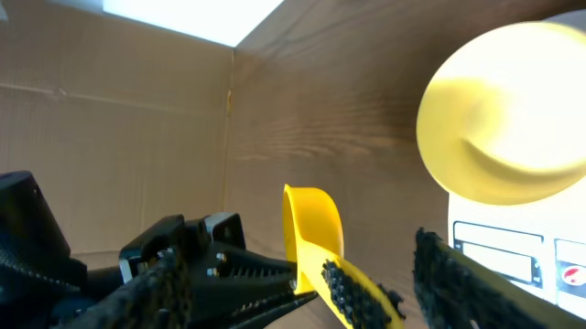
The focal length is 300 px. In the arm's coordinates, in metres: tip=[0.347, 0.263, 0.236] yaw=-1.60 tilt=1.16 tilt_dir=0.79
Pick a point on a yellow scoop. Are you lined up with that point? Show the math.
Yellow scoop: at (314, 237)
Going straight down, the gripper lands at: (565, 255)
Offset right in the picture ~ -0.049 m
Offset up in the picture ~ 0.011 m
Picture right, in the arm's axes = (cos(yaw), sin(yaw)) = (cos(-1.60), sin(-1.60)) = (-0.029, -1.000)
Picture up, in the arm's axes = (-sin(yaw), cos(yaw)) = (1.000, -0.029)
Move = offset right * picture right + offset up * picture up = -0.049 * (-0.029, -1.000) + 0.011 * (1.000, -0.029) = (0.012, 0.049) m
Target = tip + move = (0.347, 0.263) + (0.012, 0.049) = (0.359, 0.312) m
Length of the move = sqrt(0.012**2 + 0.049**2) = 0.050 m
Lined up (within 0.02 m)? 0.050 >= 0.02, so no
